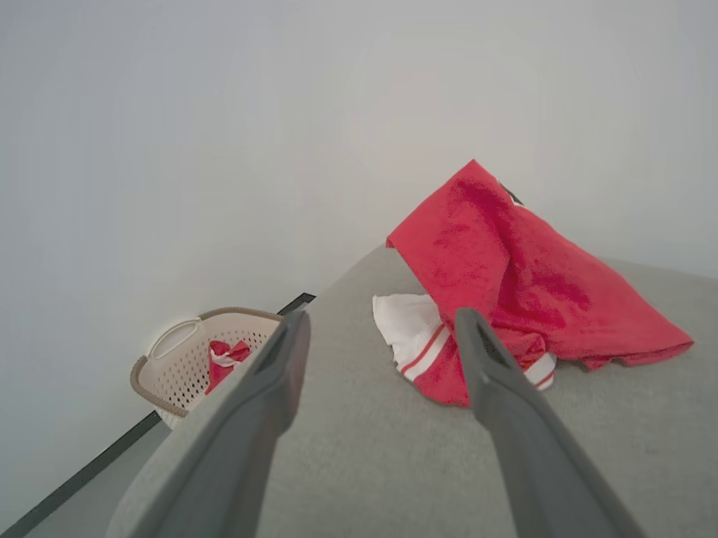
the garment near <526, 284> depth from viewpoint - 0.274m
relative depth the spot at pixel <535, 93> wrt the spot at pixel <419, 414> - 0.265m
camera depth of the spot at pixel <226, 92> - 0.699m
